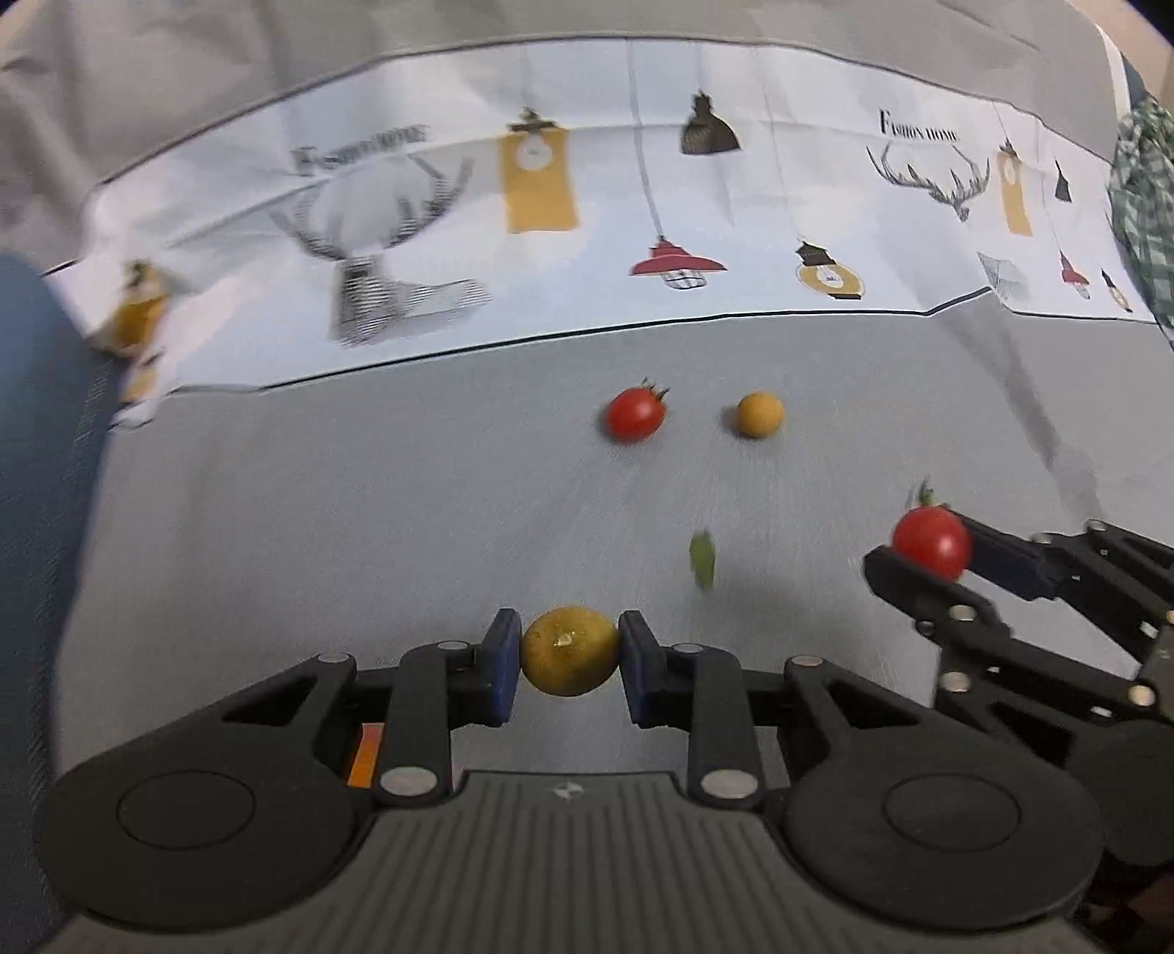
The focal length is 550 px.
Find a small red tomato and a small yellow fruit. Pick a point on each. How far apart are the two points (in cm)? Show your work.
Small red tomato: at (927, 534), depth ≈ 15.7 cm
Small yellow fruit: at (572, 643), depth ≈ 13.3 cm
Difference across the image ≈ 12.2 cm
Depth difference = 15.7 − 13.3 = 2.4 cm
Total distance = √(difference across the image² + depth difference²) = √(12.2² + 2.4²) = 12.4 cm
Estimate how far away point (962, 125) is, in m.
0.421
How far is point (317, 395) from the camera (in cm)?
34.2
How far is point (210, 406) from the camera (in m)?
0.329
